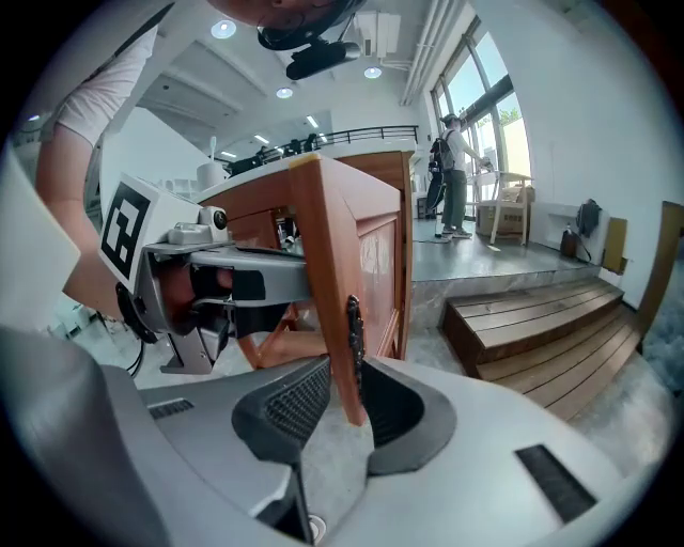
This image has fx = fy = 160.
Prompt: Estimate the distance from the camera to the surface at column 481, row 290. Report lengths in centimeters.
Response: 77.0

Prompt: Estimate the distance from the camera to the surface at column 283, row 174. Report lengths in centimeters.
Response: 31.3

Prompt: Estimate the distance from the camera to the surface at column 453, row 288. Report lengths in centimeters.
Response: 79.3

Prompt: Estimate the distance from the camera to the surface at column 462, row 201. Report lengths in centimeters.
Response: 175.2

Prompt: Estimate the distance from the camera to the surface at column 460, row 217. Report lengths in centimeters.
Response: 184.9

